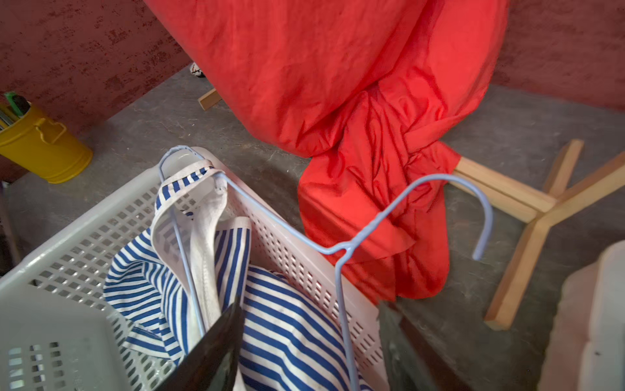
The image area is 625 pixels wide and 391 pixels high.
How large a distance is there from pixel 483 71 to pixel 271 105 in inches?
10.04

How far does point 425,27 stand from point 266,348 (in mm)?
371

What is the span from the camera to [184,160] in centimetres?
26.3

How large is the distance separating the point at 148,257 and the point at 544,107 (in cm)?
61.7

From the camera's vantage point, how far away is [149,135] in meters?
0.485

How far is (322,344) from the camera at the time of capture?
0.174m

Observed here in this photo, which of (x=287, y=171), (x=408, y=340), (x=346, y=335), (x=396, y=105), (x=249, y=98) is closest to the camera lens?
(x=408, y=340)

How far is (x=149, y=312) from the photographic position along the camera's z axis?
0.239 metres

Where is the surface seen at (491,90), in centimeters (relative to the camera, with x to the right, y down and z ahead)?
(33.6, -17.2, 40.1)

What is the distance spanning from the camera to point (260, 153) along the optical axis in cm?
40.6

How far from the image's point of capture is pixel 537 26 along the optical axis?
33.3 cm

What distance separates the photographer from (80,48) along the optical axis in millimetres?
495

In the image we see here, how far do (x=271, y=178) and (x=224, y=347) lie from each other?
30.5 centimetres

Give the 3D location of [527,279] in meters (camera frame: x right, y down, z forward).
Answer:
(0.224, 0.084, 0.223)

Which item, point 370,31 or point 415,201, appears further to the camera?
point 415,201

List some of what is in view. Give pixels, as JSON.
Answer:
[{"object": "blue hanger", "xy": [439, 180]}]

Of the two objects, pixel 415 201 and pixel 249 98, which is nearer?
pixel 249 98

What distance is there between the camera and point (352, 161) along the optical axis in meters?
0.322
